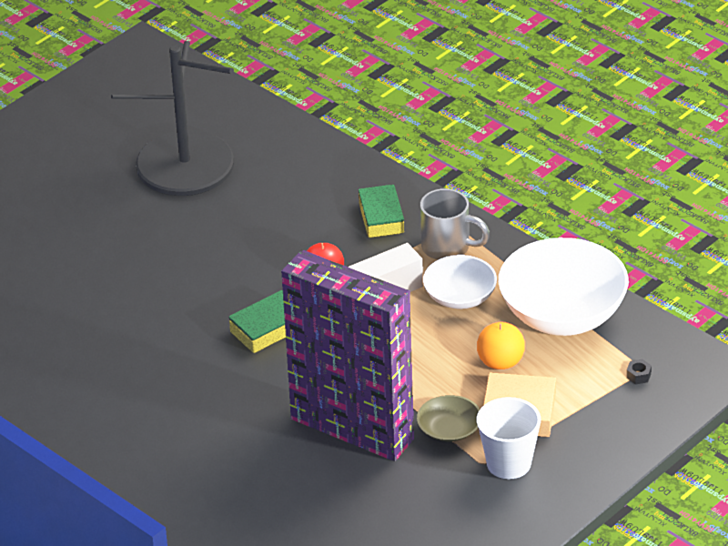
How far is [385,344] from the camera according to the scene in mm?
4203

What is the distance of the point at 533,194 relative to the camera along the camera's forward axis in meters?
6.21

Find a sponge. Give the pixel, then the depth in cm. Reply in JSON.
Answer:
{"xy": [381, 210], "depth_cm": 471.3}

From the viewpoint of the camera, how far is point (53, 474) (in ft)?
11.57

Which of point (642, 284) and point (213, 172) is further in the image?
point (642, 284)

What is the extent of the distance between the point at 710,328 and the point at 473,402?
158.5cm

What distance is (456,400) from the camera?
14.447ft

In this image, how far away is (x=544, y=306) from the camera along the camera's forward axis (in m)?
4.57

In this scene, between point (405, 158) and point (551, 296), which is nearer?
point (551, 296)

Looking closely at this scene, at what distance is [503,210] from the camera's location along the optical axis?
6178 mm

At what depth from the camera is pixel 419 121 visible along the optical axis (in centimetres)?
640.3

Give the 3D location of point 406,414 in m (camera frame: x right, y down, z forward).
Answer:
(0.059, 0.196, 4.321)

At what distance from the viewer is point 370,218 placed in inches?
185.00

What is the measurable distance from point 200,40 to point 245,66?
0.14 m

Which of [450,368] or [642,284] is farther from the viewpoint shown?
[642,284]

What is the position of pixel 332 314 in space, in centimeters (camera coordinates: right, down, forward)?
(-4.3, 5.6, 422.6)

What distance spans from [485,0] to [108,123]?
192.6cm

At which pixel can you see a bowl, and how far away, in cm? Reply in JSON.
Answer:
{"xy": [449, 418], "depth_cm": 439.6}

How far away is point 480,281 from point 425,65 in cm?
198.7
